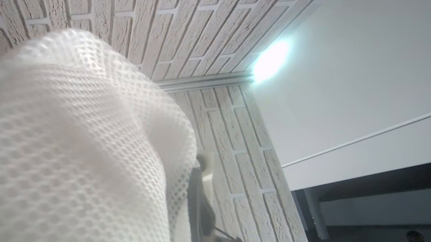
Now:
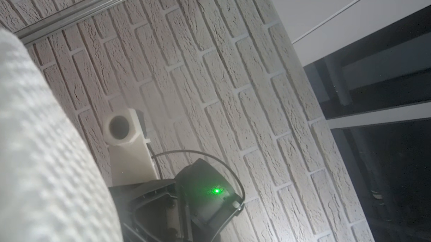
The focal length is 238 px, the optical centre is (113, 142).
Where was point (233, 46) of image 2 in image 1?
[233, 157]
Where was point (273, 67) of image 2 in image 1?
[265, 184]
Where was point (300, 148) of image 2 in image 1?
out of view
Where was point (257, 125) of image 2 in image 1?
[247, 233]
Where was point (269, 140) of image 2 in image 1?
out of view
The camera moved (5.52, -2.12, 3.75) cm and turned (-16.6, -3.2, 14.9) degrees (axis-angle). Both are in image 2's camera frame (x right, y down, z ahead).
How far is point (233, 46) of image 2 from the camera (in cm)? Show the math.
In image 1: (233, 157)
Lens distortion: small, but non-square pixels can throw off triangulation
Estimated depth ≈ 63.1 cm
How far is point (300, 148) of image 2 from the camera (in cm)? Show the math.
In image 1: out of view, so can't triangulate
Estimated depth ≈ 61.4 cm
